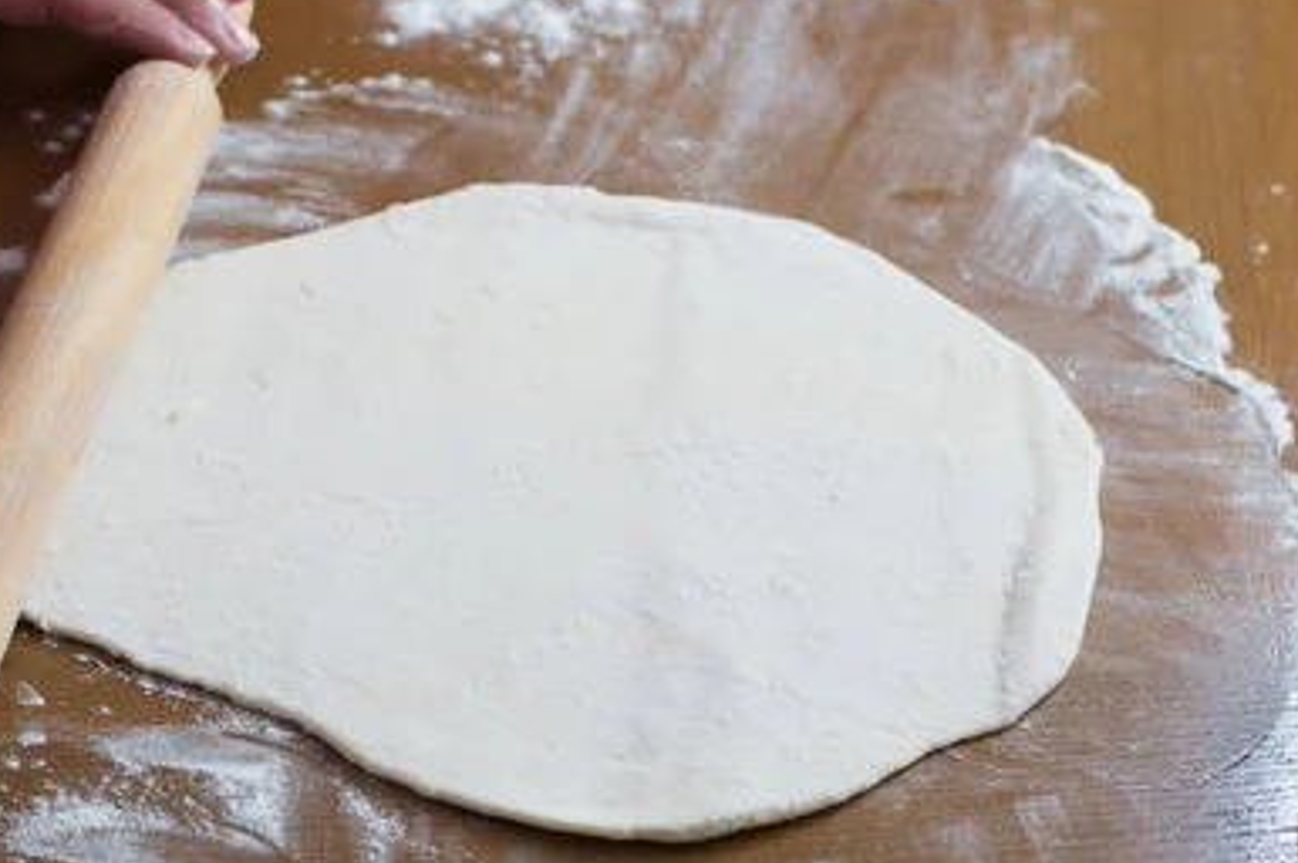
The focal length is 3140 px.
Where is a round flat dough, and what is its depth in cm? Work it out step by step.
Location: (584, 510)
Edges: (79, 480), (1090, 551)
Apparent size = √((1090 - 79)² + (551 - 480)²) = 1013 px
Actual size ≈ 29.9 cm
Distance from the camera = focal length · actual size / apparent size = 3140 · 29.9 / 1013 = 92.7 cm
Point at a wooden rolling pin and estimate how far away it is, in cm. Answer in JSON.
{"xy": [25, 426], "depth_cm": 88.6}
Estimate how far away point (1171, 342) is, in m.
1.006
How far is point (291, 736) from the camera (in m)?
0.870
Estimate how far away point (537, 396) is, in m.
0.959
